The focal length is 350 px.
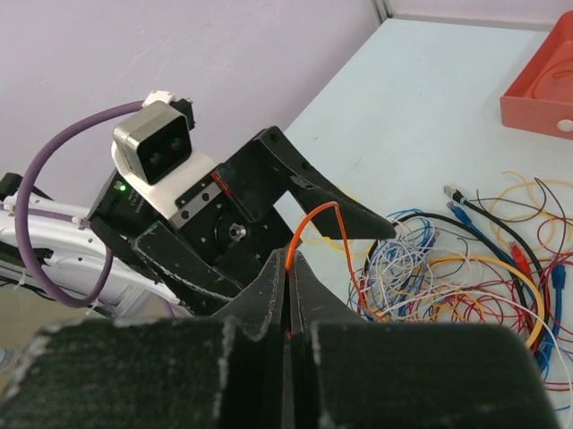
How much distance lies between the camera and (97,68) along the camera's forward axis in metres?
0.614

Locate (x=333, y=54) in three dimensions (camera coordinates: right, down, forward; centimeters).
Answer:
(11.0, -41.6, 89.4)

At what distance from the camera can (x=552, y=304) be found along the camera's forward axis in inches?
16.52

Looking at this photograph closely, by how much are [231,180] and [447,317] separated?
36.9 centimetres

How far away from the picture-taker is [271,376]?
5.3 cm

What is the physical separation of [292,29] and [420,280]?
0.624 meters

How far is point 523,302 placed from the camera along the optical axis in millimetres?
429

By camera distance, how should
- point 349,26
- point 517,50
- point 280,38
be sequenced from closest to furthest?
point 517,50 → point 280,38 → point 349,26

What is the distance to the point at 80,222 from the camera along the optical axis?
1.254 ft

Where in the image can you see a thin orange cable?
(304, 222)

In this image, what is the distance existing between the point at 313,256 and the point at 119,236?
15.46 inches

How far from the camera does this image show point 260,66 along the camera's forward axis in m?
0.794

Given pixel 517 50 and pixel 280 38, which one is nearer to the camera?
pixel 517 50

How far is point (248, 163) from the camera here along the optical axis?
0.869 ft

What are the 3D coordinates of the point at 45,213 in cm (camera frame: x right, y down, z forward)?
(-28.0, -0.4, 39.5)

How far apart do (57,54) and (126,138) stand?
519 mm

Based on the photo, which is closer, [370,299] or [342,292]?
[370,299]

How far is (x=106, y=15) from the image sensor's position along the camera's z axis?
58.7cm
